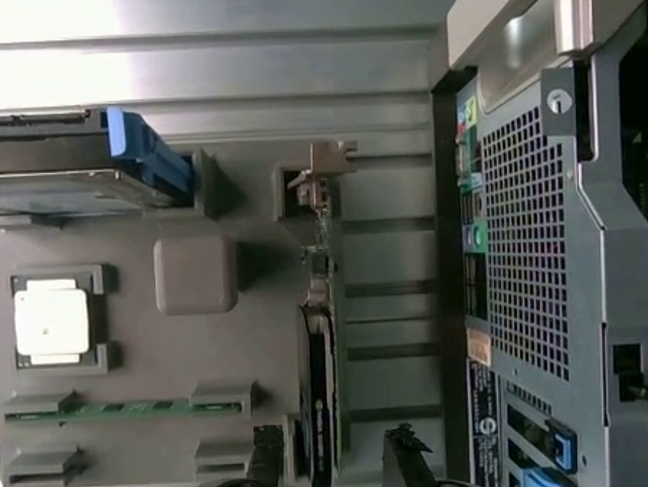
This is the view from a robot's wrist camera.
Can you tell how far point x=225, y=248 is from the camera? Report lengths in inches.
8.2in

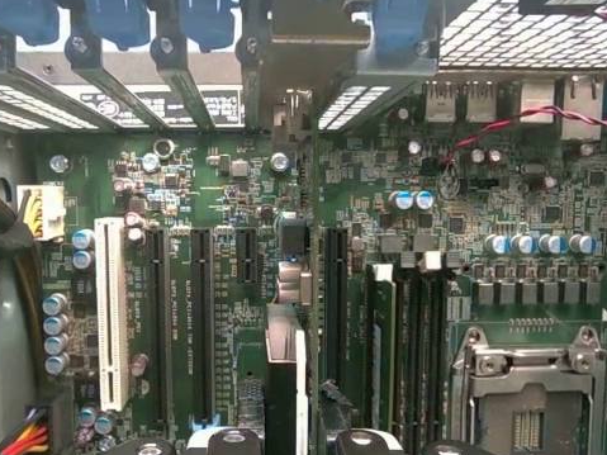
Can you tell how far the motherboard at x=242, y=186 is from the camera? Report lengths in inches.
9.0in

